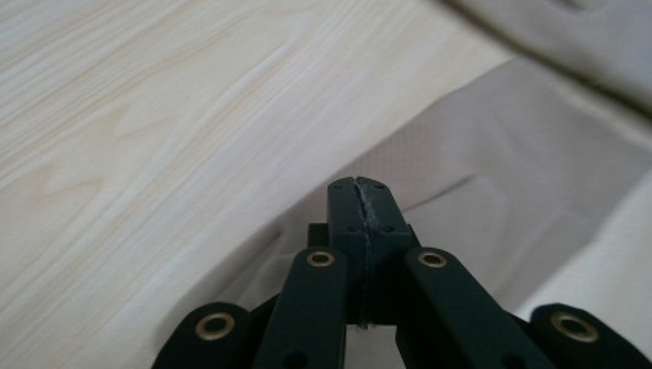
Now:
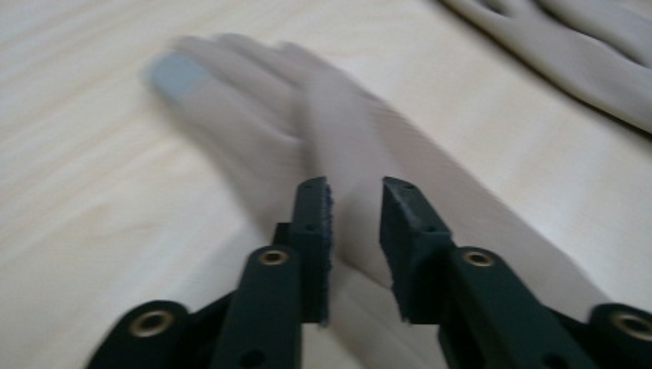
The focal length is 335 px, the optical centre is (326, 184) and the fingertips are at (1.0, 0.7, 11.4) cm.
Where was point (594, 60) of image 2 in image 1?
[528, 7]
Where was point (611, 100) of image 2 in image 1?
[542, 42]
